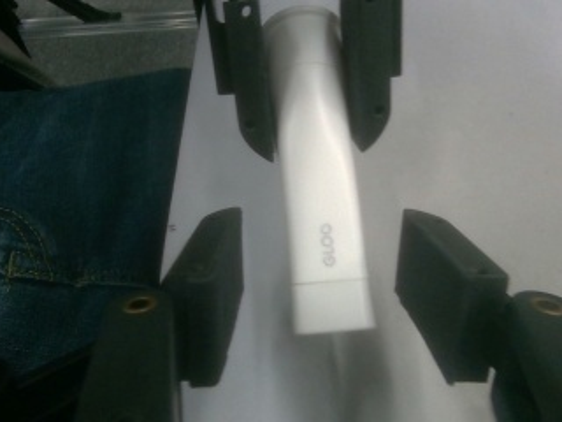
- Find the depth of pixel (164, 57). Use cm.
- approx. 136.5 cm
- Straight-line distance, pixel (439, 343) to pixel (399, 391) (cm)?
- approx. 4.8 cm
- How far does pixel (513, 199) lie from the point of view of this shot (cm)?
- approx. 14.4 cm
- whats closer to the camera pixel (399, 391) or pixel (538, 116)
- pixel (399, 391)
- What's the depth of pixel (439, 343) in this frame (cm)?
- approx. 7.4 cm
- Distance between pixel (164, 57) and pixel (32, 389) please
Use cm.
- approx. 147.6 cm
